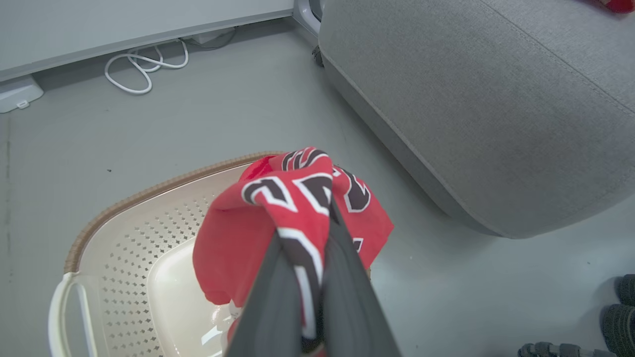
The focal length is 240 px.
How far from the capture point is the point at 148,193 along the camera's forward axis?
0.902 feet

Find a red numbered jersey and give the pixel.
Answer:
(232, 233)

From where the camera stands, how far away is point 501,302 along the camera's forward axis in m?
0.429

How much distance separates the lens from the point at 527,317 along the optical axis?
1.384ft

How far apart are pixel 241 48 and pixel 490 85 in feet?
2.083

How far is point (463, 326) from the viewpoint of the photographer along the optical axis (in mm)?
400

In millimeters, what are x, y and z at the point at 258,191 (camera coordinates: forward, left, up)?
(79, 19, -6)

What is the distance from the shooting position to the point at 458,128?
0.335 metres

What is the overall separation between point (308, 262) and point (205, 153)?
48.7 centimetres

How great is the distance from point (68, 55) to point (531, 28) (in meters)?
0.794

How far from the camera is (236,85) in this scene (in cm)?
60.5

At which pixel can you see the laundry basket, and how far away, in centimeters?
(114, 233), 27.3 centimeters

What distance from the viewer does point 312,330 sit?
6.1cm

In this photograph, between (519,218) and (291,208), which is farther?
(519,218)

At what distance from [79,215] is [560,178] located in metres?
0.693

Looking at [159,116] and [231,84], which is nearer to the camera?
[159,116]

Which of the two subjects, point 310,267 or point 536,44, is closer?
point 310,267

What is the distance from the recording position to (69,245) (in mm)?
366

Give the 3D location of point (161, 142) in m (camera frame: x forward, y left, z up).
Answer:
(0.488, 0.320, 0.060)
